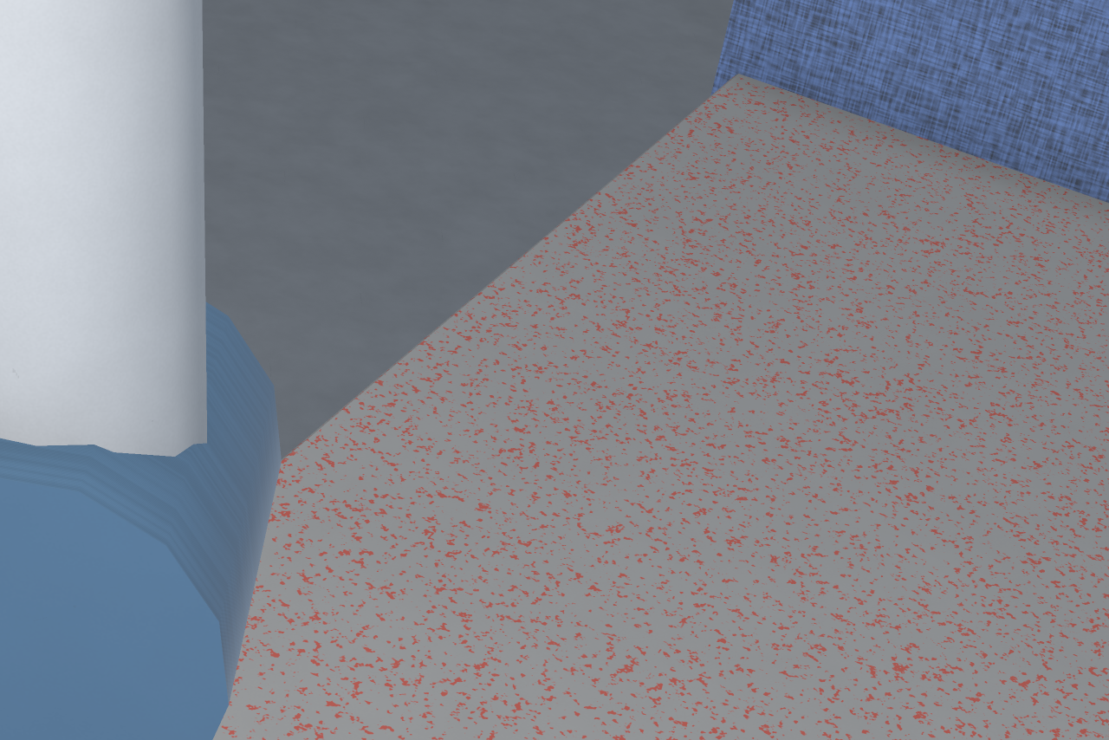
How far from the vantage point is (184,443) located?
658 millimetres

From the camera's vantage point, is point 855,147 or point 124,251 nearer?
point 124,251

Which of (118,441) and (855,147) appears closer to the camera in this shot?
(118,441)

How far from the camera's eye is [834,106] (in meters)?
1.478

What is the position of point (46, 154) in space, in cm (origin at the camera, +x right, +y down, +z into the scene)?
(-10.7, -4.5, 59.9)

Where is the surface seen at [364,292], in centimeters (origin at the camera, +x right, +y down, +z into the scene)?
(-17.7, -7.2, 264.0)

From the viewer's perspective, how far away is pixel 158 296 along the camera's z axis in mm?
631

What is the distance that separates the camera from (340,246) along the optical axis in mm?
2712

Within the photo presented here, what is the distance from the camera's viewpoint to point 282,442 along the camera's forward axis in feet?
7.803

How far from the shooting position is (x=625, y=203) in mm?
1325

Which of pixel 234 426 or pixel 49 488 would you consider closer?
pixel 49 488

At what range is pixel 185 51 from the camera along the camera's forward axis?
0.615m

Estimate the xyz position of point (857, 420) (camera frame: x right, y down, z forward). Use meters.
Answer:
(0.126, 0.021, 1.184)

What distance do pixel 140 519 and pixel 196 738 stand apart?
0.057m

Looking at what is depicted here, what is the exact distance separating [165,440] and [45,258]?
6.0cm

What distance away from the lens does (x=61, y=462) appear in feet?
2.057

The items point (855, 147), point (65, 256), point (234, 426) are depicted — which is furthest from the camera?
point (855, 147)

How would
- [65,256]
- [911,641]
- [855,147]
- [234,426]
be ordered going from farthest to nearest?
[855,147], [911,641], [234,426], [65,256]

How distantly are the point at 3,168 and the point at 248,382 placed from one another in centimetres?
12.9

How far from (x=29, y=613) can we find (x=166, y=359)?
6.4 centimetres

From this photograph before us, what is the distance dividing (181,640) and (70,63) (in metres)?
0.133

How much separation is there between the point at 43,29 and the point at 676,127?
2.778 ft

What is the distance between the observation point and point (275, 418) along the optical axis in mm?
731
